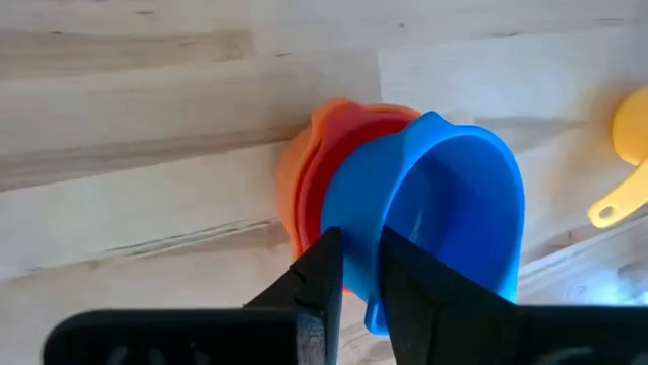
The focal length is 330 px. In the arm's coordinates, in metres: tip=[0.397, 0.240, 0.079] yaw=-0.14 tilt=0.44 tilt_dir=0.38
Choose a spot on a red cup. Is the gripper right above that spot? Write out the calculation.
Red cup: at (316, 204)
Going straight down, the gripper lands at: (293, 196)
Error right in the picture ≈ -0.009 m (measured parallel to the ground, though from here the point appears right of the landing spot)
Error up in the picture ≈ 0.009 m (measured parallel to the ground, though from here the point appears below the landing spot)
Picture right, in the arm's axes = (cos(yaw), sin(yaw)) = (cos(-0.14), sin(-0.14)) = (0.990, -0.140)
Picture up, in the arm's axes = (-sin(yaw), cos(yaw)) = (0.140, 0.990)
Move = error right × picture right + error up × picture up = -0.009 × (0.990, -0.140) + 0.009 × (0.140, 0.990) = (-0.008, 0.010) m
Target = tip + move = (0.397, 0.240) + (-0.008, 0.010) = (0.389, 0.250) m
Length of the move = √((-0.008)² + 0.010²) = 0.013 m
Lined up (within 0.02 m)? 0.013 < 0.02, so yes
